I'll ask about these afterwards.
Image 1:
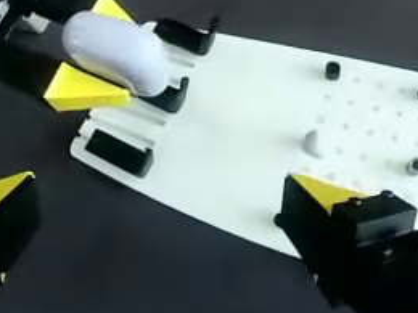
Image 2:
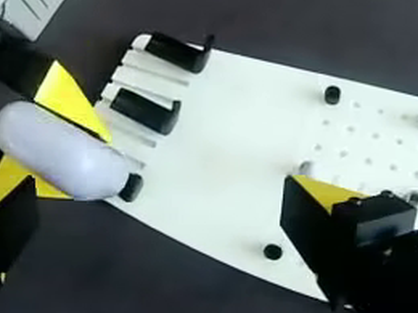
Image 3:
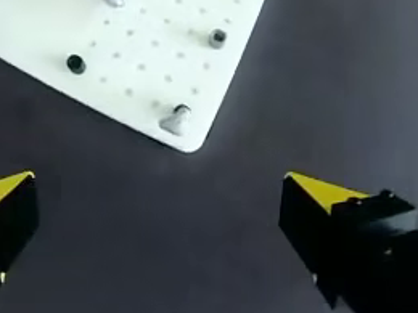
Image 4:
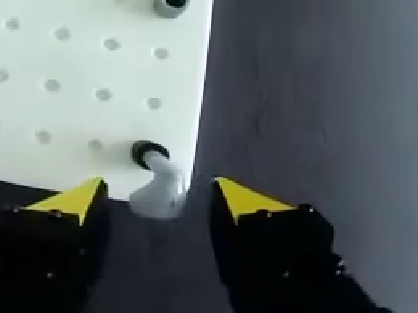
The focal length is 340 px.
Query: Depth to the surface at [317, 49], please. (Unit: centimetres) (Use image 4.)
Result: 16.8 centimetres from the camera.
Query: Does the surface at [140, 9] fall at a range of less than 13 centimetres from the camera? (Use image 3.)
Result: no
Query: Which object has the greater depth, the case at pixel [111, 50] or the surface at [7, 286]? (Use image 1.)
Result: I think the surface at [7, 286].
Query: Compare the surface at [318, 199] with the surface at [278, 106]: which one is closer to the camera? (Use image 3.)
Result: The surface at [318, 199], it seems.
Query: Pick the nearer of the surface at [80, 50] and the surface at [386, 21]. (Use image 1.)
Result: The surface at [80, 50] is the nearer one.
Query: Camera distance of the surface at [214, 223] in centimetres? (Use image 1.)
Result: Roughly 24.5 centimetres from the viewpoint.
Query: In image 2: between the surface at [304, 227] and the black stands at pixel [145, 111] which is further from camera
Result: Farther: the black stands at pixel [145, 111]
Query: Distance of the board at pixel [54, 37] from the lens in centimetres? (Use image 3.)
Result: Close to 21.6 centimetres.
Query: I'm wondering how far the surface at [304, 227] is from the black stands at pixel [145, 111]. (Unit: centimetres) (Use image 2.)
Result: The distance is about 19.0 centimetres.
